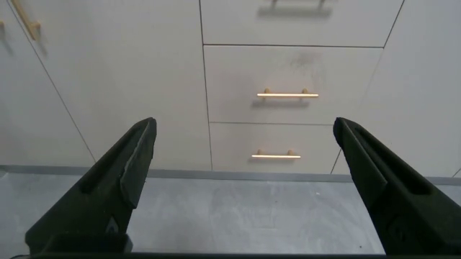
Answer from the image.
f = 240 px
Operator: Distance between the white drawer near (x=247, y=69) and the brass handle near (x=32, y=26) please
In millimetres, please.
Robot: 491 millimetres
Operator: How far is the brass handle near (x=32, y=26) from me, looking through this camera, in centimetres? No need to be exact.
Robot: 52 centimetres
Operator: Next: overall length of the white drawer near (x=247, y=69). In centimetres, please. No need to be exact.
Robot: 42 centimetres
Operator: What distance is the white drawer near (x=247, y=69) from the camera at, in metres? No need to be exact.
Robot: 0.59 metres
